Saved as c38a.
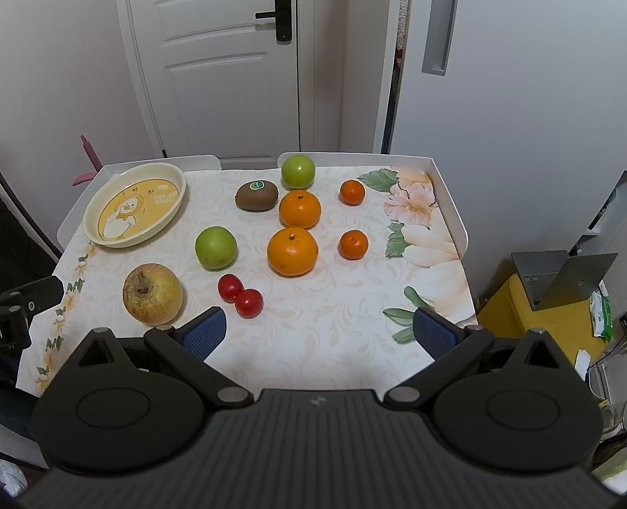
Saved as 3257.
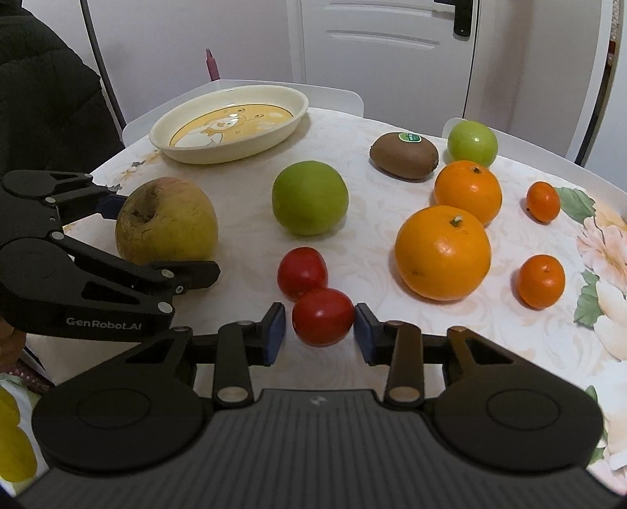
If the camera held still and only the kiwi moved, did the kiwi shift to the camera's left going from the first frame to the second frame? no
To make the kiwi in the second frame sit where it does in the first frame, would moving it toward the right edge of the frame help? no
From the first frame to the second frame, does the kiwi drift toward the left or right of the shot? right
